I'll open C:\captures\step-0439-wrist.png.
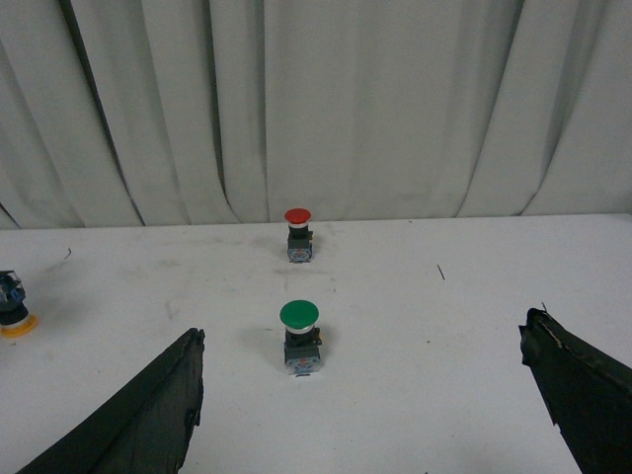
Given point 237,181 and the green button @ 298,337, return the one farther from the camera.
Point 237,181.
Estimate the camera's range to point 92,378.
0.423 m.
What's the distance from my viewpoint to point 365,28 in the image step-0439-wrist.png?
0.520 m.
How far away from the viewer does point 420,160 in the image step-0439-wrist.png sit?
0.629 m.
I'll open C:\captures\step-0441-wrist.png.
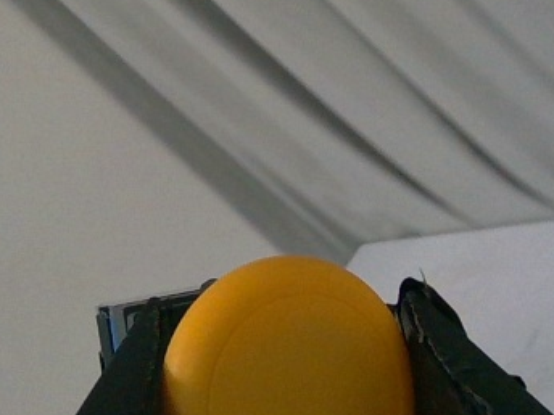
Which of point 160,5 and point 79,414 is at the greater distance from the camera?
Point 160,5.
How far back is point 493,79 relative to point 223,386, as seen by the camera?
0.444 m.
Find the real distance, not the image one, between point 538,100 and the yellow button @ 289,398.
0.495 m.
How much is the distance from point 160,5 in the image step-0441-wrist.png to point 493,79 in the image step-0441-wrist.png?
0.346 m.
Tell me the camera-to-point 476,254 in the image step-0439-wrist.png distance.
0.606 m.
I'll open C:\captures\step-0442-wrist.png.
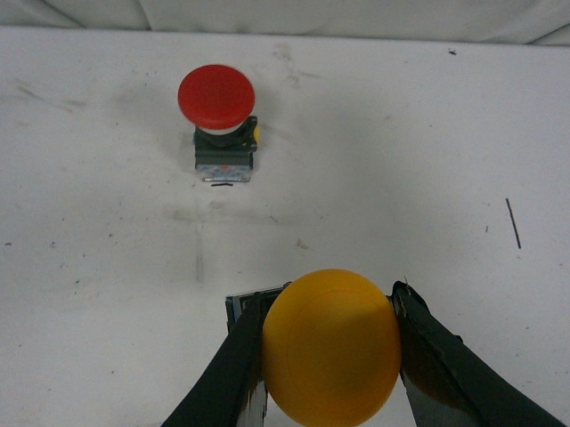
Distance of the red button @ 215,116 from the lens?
0.175 m.
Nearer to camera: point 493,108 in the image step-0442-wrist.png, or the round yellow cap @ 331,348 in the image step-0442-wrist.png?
The round yellow cap @ 331,348 in the image step-0442-wrist.png.
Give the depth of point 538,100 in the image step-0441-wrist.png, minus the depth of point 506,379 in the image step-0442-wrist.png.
0.303 m.
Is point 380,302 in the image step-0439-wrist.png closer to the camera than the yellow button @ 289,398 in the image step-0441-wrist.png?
No.
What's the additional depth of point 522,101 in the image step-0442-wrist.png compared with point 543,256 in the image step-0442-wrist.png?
0.042 m.
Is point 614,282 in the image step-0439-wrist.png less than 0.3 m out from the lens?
No.
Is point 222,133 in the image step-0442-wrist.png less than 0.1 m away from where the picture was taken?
No.
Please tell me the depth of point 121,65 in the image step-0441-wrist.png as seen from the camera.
0.832 m.
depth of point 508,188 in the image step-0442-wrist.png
0.263 m.
